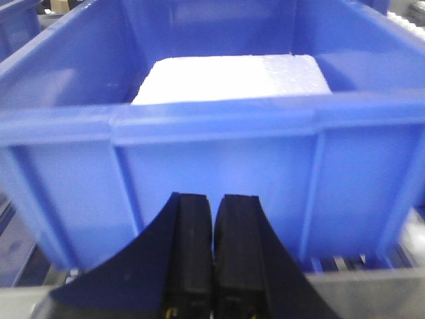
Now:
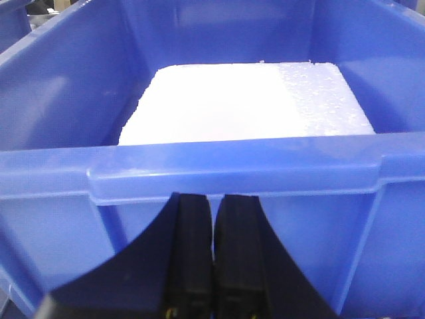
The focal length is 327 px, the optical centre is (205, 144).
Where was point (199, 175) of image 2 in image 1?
[190, 121]
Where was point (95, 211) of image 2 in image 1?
[113, 152]
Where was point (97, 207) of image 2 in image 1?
[114, 149]
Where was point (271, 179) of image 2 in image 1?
[242, 123]
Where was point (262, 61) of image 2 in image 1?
[250, 57]
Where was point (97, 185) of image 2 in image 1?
[117, 129]
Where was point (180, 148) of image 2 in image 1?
[176, 104]
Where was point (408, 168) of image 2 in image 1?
[340, 116]
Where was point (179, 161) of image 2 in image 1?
[176, 112]
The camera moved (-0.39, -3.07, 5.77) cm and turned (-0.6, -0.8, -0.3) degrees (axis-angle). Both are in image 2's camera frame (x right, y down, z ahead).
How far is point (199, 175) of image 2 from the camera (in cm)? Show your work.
Match in image 1: (190, 121)
Lens distortion: small
With the camera's turn undone = (190, 121) rotated by (0.6, 0.8, 0.3) degrees = (195, 118)
Disparity in y = 118 - 175 = -57 px
Pixels from centre = 118 - 144 = -26 px
Depth = (focal length · move down - pixels from centre · move ahead) / disparity = (327 · (-3.07) - (-26) · 5.77) / (-57) = (-1003.89 - (-150.02)) / (-57) = -853.87 / (-57) = 15.0 cm
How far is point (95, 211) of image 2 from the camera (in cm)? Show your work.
Match in image 1: (113, 152)
Lens distortion: small
With the camera's turn undone = (113, 152) rotated by (0.6, 0.8, 0.3) degrees = (118, 148)
Disparity in y = 148 - 211 = -63 px
Pixels from centre = 148 - 144 = 4 px
Depth = (focal length · move down - pixels from centre · move ahead) / disparity = (327 · (-3.07) - 4 · 5.77) / (-63) = (-1003.89 - 23.08) / (-63) = -1026.97 / (-63) = 16.3 cm
